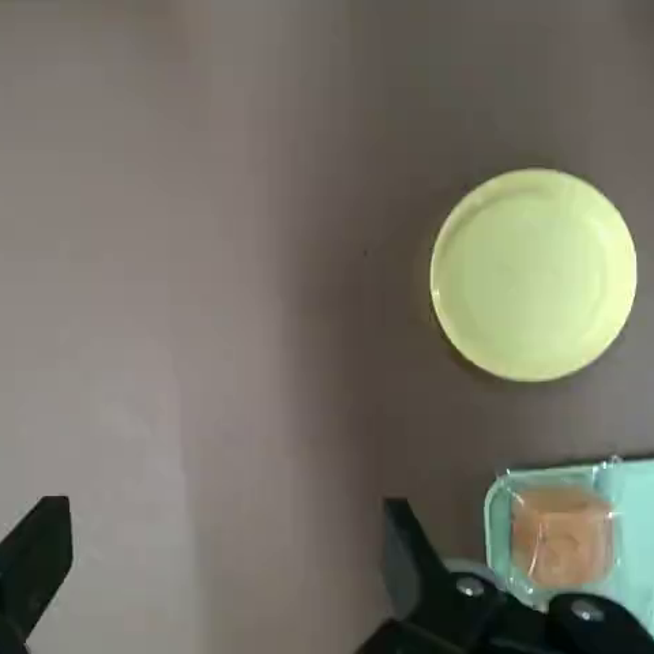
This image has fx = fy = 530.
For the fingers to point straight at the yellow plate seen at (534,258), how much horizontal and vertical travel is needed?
right by 10.1 inches, up by 3.1 inches
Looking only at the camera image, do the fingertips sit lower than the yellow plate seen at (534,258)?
yes
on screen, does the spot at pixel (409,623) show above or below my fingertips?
below
